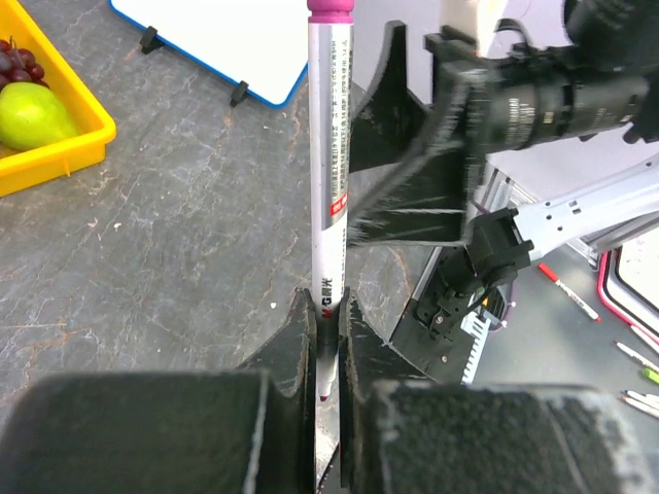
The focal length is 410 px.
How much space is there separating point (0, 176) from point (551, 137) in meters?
0.492

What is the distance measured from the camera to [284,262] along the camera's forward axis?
0.526 metres

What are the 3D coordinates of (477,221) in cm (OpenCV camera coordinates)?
(18.0, -3.3, 51.5)

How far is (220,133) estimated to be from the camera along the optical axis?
0.583 m

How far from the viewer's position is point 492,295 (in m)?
0.636

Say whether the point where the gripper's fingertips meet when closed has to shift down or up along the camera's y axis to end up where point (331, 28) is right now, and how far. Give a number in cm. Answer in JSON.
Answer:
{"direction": "up", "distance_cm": 7.0}

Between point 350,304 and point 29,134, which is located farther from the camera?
point 29,134

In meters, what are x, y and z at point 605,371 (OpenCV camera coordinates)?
(0.441, 0.201, 0.652)

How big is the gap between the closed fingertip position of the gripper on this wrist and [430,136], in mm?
108

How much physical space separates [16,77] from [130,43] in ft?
0.647

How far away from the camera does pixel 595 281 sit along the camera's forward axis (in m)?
0.753

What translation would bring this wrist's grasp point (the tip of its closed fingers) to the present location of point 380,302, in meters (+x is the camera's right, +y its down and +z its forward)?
(0.063, 0.055, 0.407)

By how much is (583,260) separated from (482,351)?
0.347 metres

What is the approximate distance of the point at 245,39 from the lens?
60.3cm

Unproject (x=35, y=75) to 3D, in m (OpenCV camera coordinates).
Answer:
(-0.356, -0.205, 0.474)

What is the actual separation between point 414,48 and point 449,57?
552 mm

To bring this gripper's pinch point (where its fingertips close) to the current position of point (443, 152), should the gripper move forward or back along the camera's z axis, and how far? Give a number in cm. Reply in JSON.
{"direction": "forward", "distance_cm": 6.0}

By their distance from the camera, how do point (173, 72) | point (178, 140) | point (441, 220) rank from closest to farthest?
1. point (441, 220)
2. point (178, 140)
3. point (173, 72)

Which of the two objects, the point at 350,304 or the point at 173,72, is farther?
the point at 173,72

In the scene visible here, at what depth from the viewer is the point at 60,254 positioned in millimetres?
427

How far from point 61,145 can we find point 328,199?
1.400ft

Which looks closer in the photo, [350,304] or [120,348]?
[350,304]

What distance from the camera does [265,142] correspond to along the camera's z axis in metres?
0.608

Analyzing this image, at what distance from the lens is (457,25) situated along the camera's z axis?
8.98 inches

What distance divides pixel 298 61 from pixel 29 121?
36.1 centimetres

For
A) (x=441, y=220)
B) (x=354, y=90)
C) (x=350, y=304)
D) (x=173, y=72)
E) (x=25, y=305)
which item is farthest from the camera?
(x=354, y=90)

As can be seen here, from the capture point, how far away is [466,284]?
569 millimetres
